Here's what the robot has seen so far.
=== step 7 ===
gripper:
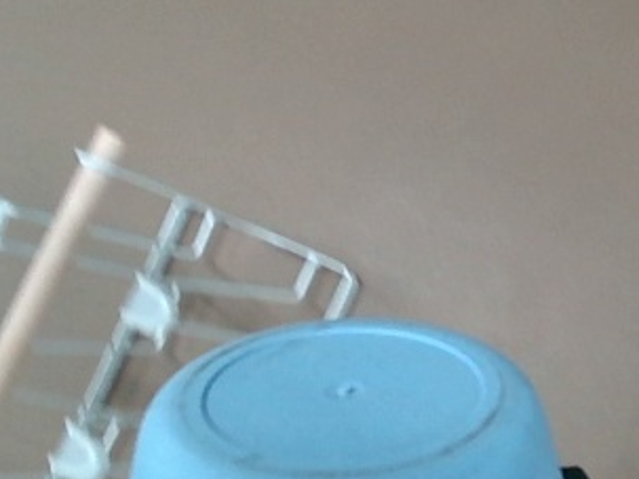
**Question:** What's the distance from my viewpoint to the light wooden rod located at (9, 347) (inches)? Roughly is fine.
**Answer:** Approximately 14 in.

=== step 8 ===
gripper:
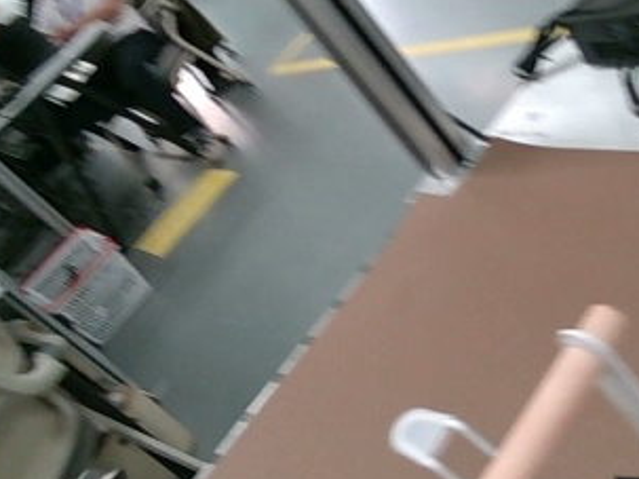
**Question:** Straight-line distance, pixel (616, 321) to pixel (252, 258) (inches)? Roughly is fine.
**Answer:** Approximately 103 in.

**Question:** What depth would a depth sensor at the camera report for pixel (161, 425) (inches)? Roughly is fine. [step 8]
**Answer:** Approximately 85 in.

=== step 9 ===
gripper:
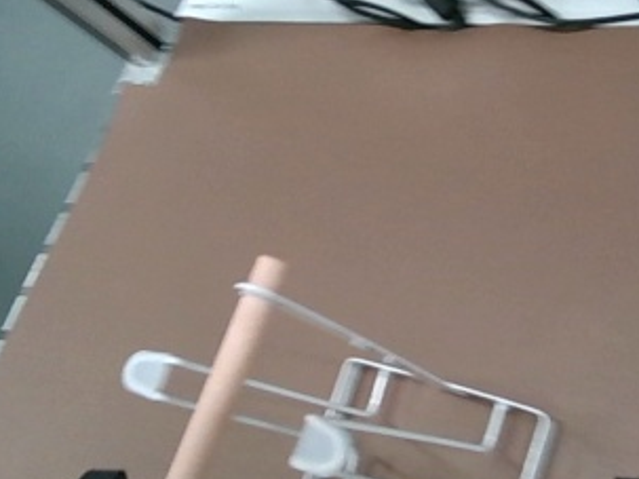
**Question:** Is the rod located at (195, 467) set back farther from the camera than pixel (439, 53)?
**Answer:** No.

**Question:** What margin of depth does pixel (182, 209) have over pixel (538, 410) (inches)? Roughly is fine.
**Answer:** Approximately 9 in.

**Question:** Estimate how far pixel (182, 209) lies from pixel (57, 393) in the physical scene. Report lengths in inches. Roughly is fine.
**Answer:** Approximately 7 in.

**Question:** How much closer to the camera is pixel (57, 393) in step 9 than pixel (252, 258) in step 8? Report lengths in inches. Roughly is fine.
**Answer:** 86 in.

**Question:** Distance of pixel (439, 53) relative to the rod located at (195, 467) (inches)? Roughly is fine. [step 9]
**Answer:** Approximately 14 in.

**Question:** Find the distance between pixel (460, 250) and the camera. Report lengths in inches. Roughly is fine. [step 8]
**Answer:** Approximately 25 in.

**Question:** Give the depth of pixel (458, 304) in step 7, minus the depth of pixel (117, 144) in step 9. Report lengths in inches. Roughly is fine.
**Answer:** -11 in.

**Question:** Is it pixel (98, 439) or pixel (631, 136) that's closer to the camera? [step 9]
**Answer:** Pixel (631, 136).

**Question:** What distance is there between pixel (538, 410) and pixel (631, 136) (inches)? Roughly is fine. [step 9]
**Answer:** Approximately 6 in.

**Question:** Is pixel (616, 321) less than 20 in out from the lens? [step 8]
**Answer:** Yes.

